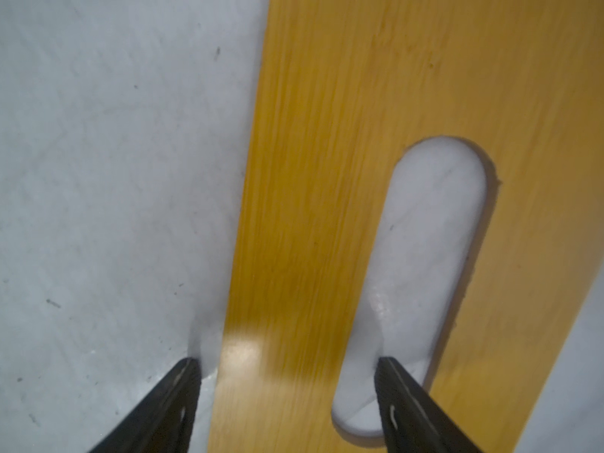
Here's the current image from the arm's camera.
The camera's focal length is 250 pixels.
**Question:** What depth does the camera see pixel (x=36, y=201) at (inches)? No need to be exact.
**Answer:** 3 in.

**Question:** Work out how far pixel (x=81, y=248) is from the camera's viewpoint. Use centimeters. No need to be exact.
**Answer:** 8 cm.

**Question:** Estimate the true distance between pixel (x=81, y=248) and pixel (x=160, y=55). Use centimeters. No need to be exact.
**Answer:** 6 cm.

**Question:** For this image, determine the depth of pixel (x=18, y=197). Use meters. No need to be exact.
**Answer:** 0.08 m.

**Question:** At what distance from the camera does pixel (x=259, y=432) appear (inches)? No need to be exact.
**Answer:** 4 in.

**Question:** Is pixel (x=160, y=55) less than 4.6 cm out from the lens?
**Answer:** No.

